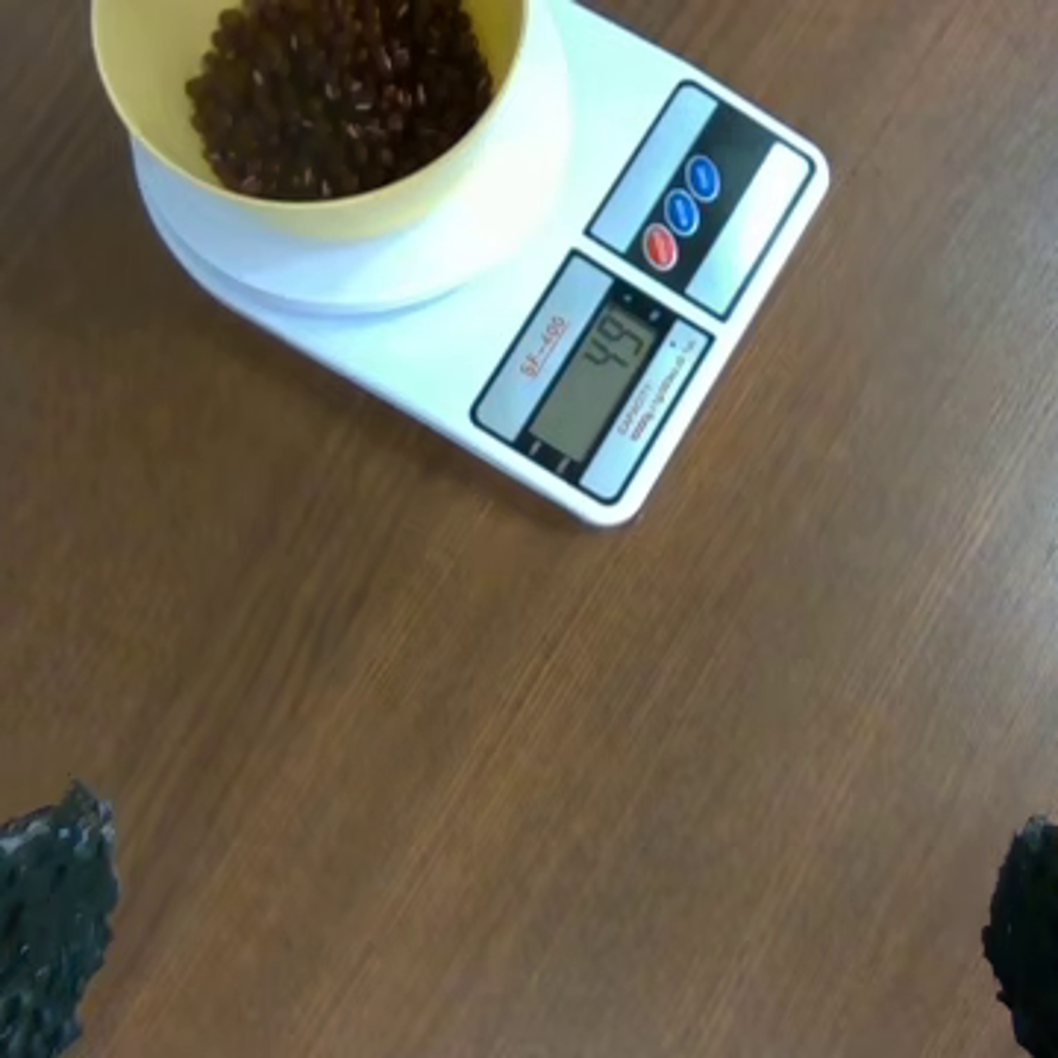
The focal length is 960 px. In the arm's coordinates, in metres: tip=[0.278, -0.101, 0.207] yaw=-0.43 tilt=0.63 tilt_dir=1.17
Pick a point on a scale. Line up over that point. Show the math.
Scale: at (539, 318)
Going straight down, the gripper lands at: (579, 752)
Offset right in the picture: about -0.013 m
Offset up in the picture: about 0.139 m
Picture right, in the arm's axes = (cos(yaw), sin(yaw)) = (cos(-0.43), sin(-0.43)) = (0.909, -0.417)
Picture up, in the arm's axes = (-sin(yaw), cos(yaw)) = (0.417, 0.909)
Move = offset right * picture right + offset up * picture up = -0.013 * (0.909, -0.417) + 0.139 * (0.417, 0.909) = (0.046, 0.132) m
Goal = tip + move = (0.278, -0.101) + (0.046, 0.132) = (0.324, 0.031) m
Distance to move = sqrt(0.046^2 + 0.132^2) = 0.140 m
Lined up before moving (within 0.02 m)? 0.140 >= 0.02, so no
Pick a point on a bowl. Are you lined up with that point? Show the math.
Bowl: at (348, 216)
Going straight down, the gripper lands at: (579, 752)
Offset right in the picture: about -0.063 m
Offset up in the picture: about 0.147 m
Picture right, in the arm's axes = (cos(yaw), sin(yaw)) = (cos(-0.43), sin(-0.43)) = (0.909, -0.417)
Picture up, in the arm's axes = (-sin(yaw), cos(yaw)) = (0.417, 0.909)
Move = offset right * picture right + offset up * picture up = -0.063 * (0.909, -0.417) + 0.147 * (0.417, 0.909) = (0.004, 0.160) m
Goal = tip + move = (0.278, -0.101) + (0.004, 0.160) = (0.282, 0.059) m
Distance to move = sqrt(0.004^2 + 0.160^2) = 0.160 m
Lined up (within 0.02 m)? 0.160 >= 0.02, so no
